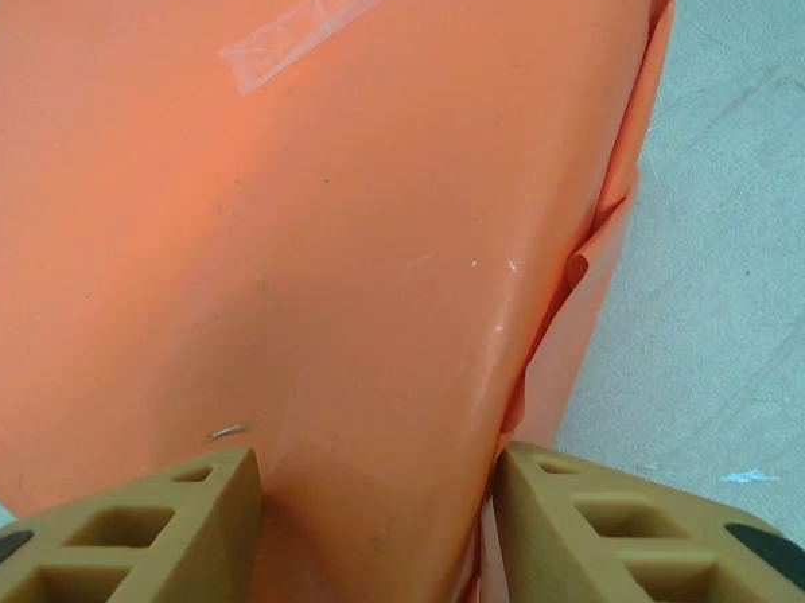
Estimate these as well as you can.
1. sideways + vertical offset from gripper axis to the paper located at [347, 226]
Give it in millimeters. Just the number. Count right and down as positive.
-5, -36
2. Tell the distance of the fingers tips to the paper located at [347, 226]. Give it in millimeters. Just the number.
45
